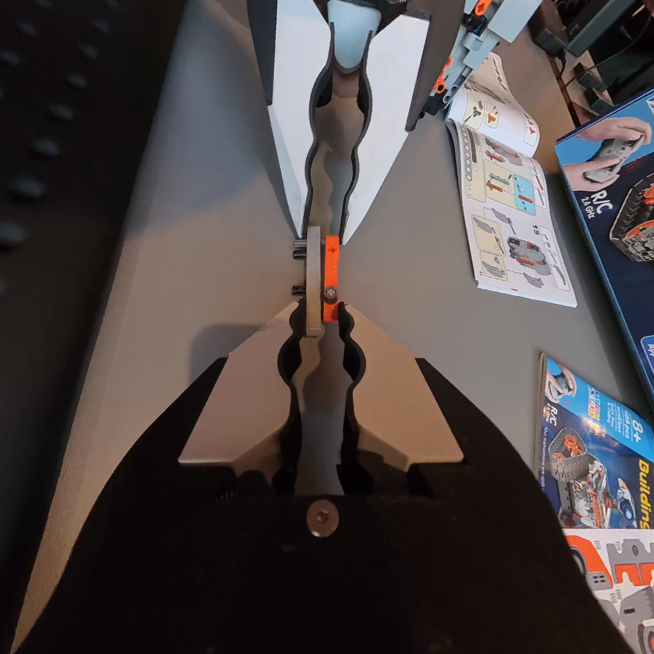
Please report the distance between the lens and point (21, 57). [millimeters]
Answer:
122 millimeters
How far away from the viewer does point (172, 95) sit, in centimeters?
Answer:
17.0 centimeters
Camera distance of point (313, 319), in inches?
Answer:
5.8 inches
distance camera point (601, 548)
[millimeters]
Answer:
180 millimeters
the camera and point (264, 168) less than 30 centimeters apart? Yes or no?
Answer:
yes
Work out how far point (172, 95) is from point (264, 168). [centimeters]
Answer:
6.9 centimeters
